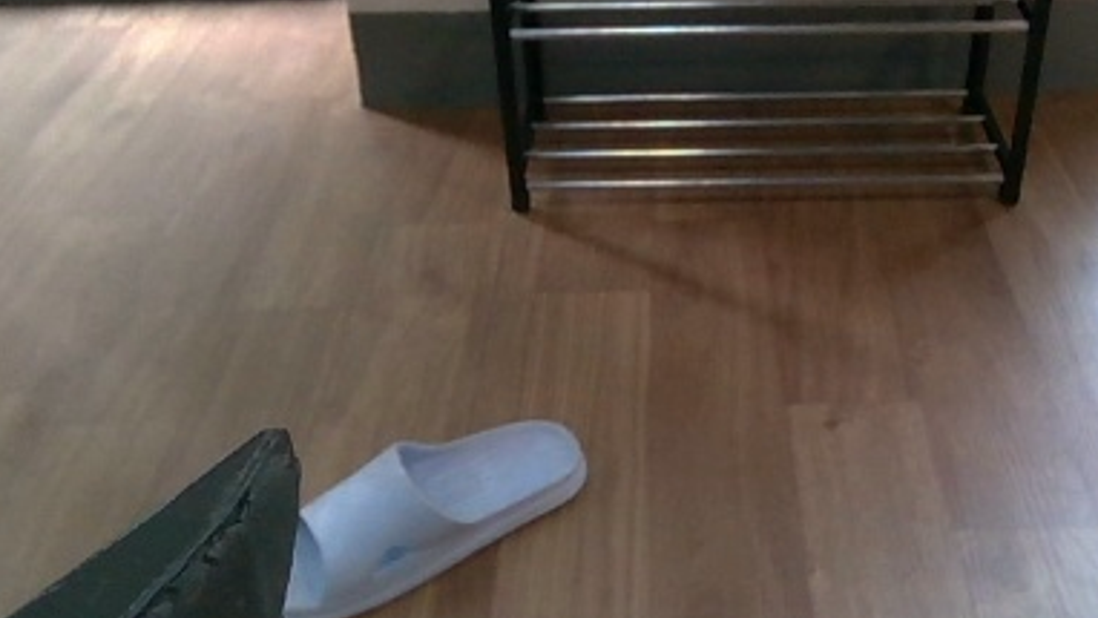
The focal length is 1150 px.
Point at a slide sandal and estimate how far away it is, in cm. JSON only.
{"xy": [423, 504], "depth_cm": 72.0}
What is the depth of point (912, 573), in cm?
74.3
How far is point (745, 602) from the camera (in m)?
0.73
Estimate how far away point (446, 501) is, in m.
0.73
